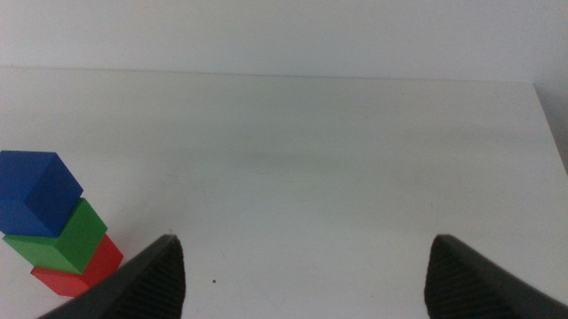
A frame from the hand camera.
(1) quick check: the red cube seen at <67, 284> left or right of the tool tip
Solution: left
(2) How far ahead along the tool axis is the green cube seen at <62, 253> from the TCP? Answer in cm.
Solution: around 17.4cm
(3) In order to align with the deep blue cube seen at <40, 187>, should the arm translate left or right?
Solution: left
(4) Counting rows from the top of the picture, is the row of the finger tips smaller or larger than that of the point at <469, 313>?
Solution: smaller
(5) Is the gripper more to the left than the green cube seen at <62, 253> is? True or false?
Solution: false
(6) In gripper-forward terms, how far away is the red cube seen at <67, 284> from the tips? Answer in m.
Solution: around 0.204m
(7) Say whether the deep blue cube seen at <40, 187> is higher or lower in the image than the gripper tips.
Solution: higher
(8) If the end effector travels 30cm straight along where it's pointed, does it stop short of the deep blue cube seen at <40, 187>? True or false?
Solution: false
